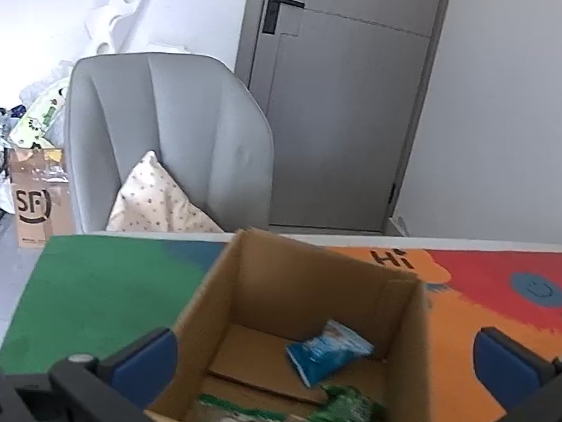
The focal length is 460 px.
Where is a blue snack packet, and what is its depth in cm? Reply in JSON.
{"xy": [328, 351], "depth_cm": 36.5}
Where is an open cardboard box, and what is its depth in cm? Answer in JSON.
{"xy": [308, 285], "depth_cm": 38.6}
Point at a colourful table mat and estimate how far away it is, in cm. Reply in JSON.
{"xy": [97, 292], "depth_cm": 41.6}
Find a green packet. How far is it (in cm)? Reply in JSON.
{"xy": [348, 406], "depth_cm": 31.1}
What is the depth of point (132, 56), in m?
0.831
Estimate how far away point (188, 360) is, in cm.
28.1
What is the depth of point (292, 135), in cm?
204.9
